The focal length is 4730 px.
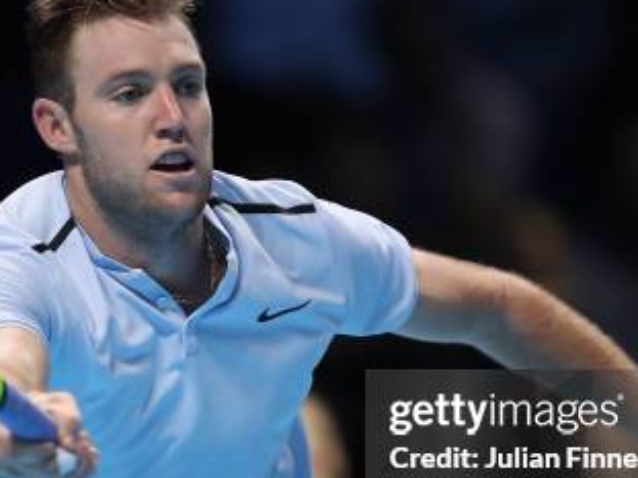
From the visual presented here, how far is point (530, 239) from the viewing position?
15.4 m

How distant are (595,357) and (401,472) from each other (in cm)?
126

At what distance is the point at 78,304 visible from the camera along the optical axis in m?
8.88

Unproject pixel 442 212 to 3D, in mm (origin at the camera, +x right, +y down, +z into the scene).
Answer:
(435, -94, 16729)

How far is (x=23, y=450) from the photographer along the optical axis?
24.9ft

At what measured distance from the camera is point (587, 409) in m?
10.8

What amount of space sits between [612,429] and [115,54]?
2.45 m

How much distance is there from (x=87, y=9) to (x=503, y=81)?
869cm

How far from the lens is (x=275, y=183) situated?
9923 mm

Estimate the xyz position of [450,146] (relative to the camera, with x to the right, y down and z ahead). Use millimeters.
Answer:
(480, -337, 17294)

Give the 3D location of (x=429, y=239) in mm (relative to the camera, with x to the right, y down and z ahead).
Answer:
(381, 0, 16289)

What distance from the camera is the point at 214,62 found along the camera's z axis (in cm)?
1790

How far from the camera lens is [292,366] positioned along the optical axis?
937 centimetres

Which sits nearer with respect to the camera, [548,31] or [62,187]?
[62,187]

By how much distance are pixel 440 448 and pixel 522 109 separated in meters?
6.36

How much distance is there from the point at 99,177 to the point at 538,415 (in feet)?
7.64

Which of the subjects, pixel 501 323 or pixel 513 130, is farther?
pixel 513 130

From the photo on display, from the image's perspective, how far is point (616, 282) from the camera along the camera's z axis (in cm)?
1634

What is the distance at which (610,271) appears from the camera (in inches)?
645

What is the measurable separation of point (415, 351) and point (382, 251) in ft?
17.0

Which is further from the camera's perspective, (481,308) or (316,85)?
(316,85)
